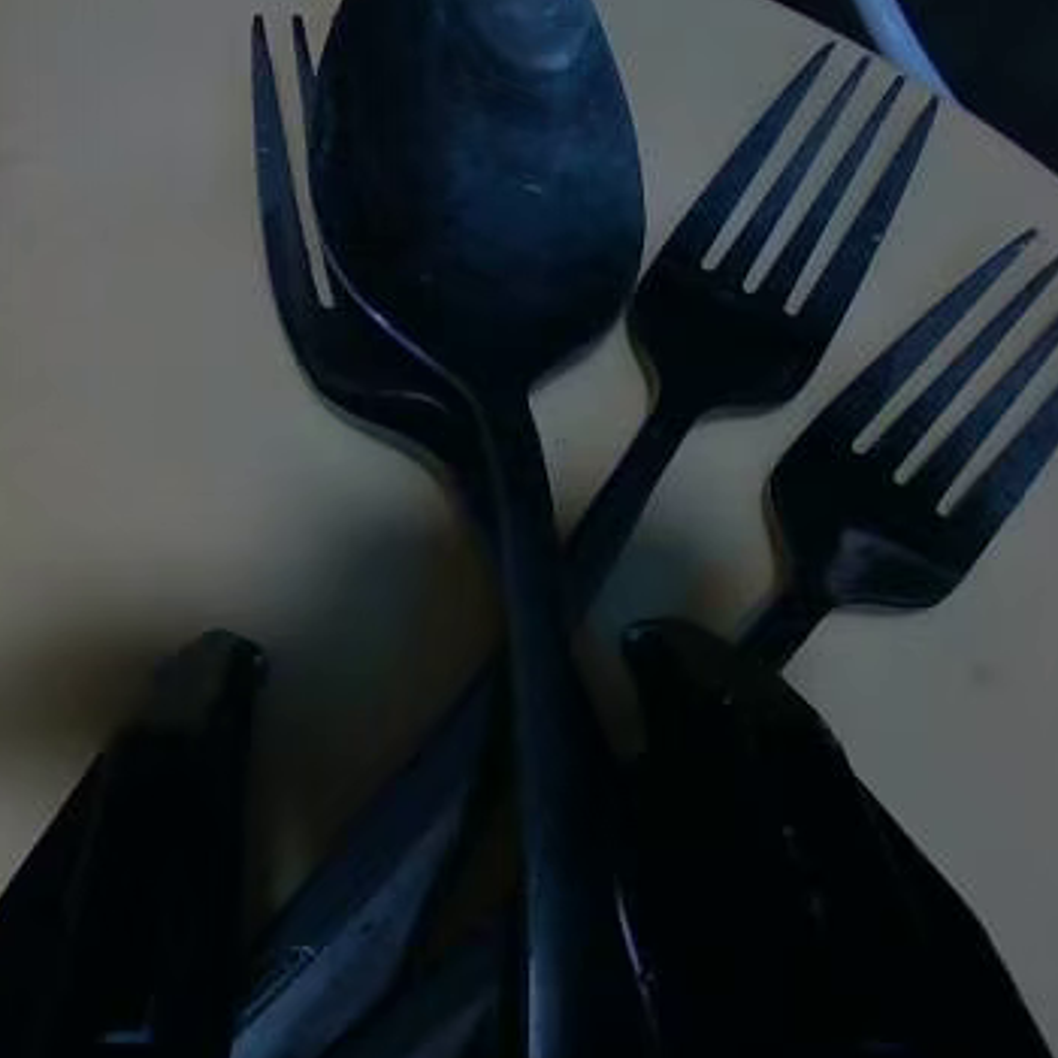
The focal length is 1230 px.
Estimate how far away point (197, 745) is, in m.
0.09
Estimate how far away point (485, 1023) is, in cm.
8.9
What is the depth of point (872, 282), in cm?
14.4
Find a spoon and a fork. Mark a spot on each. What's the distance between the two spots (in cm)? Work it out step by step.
Spoon: at (479, 176), depth ≈ 12.5 cm
Fork: at (869, 527), depth ≈ 13.3 cm
Offset in the image plane ≈ 5.6 cm
Depth offset = 13.3 - 12.5 = 0.8 cm
Total distance = sqrt(offset in the image plane^2 + depth offset^2) = sqrt(5.6^2 + 0.8^2) = 5.7 cm
